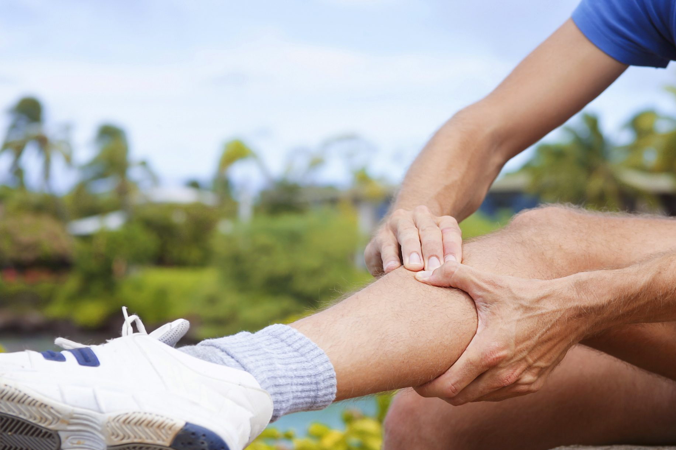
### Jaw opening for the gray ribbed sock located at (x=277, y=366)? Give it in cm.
About 7.6 cm, judging by the image.

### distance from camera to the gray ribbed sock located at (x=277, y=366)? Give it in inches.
Close to 32.1 in.

